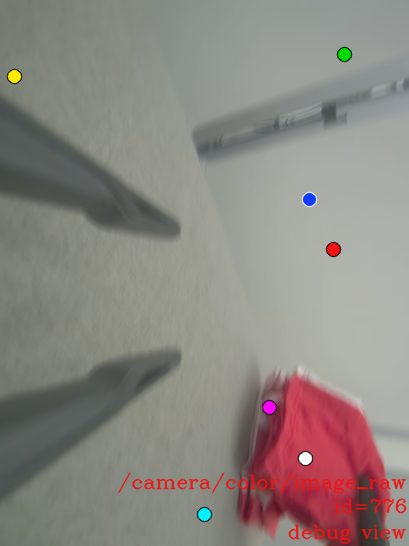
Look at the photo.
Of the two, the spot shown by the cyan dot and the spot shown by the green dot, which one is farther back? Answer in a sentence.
Comparing how far the spot shown by the cyan dot and the spot shown by the green dot are from the camera, the farther is the spot shown by the green dot.
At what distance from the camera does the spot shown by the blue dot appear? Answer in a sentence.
The depth of the spot shown by the blue dot is 56.8 cm.
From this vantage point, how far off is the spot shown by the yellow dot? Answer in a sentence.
Looking through the camera, the spot shown by the yellow dot is about 10.9 cm away.
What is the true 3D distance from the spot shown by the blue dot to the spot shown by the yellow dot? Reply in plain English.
Straight-line distance, the spot shown by the blue dot to the spot shown by the yellow dot: 54.3 cm.
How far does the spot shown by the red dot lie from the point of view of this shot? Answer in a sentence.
The camera's distance to the spot shown by the red dot comes out to 61.0 cm.
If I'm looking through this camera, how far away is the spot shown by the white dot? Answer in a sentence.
Measured from the camera, the spot shown by the white dot is 28.3 cm away.
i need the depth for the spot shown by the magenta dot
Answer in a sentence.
The estimated depth of the spot shown by the magenta dot from the camera is 35.2 cm.
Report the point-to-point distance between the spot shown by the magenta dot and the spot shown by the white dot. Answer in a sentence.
The distance from the spot shown by the magenta dot to the spot shown by the white dot is 7.6 cm.
